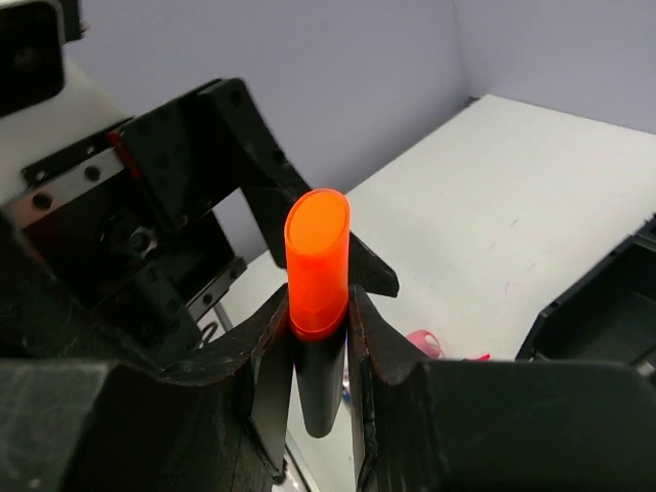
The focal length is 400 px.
Operator: Distance to point (76,174) exceeds distance to point (76,368) by how much?
Robot: Approximately 0.116 meters
Operator: camera to point (614,201) distance pls
Robot: Approximately 0.555 meters
Operator: Is point (281,249) nearer the camera than point (355,101), or is it the reverse?
Robot: Point (281,249)
Operator: Give me the depth of point (219,87).
Robot: Approximately 0.175 meters
Operator: Find the distance between point (155,254) and the camera.
Robot: Approximately 0.184 meters
Operator: Measure the straight-line distance from point (76,368) to point (281,249).
Robot: Approximately 0.179 meters
Operator: Measure point (219,87) to point (76,174), straight line.
Robot: Approximately 0.068 meters
